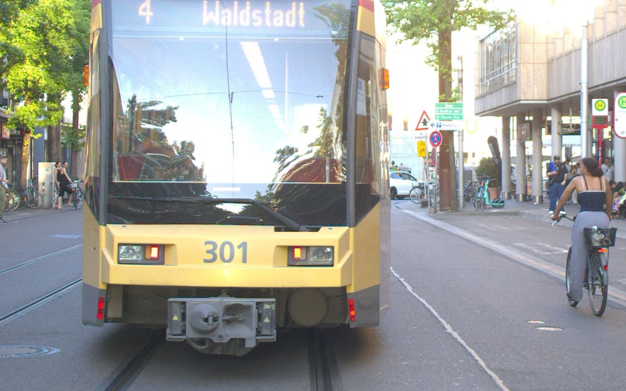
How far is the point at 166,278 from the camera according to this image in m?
9.96

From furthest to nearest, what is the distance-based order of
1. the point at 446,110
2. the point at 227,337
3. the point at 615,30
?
the point at 446,110, the point at 615,30, the point at 227,337

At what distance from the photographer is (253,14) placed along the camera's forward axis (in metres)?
10.7

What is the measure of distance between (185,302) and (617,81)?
3381 centimetres

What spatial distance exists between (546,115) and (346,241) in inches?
1899

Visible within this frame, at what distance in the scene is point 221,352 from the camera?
10.1 metres

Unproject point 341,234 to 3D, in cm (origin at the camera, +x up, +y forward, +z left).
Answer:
(-28, 1024, -21)

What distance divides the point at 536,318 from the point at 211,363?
609 centimetres

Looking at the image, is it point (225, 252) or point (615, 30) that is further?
point (615, 30)

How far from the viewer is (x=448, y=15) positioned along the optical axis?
1939 inches

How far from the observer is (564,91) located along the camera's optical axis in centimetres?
5173

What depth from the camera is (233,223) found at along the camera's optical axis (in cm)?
1013

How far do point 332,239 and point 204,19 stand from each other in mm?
1932

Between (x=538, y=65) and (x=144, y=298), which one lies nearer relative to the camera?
(x=144, y=298)

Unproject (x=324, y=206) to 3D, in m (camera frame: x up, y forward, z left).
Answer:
(-0.08, 10.26, -0.08)

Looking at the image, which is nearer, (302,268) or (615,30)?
(302,268)

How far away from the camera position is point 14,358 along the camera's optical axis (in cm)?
1175

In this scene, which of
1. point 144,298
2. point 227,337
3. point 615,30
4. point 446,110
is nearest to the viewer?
point 227,337

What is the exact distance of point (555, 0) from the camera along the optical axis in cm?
5262

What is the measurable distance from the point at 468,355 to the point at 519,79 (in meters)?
46.3

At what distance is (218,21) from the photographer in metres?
10.7

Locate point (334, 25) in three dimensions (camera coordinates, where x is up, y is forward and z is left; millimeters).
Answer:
(1260, 10696, -156)

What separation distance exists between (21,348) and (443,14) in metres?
36.8
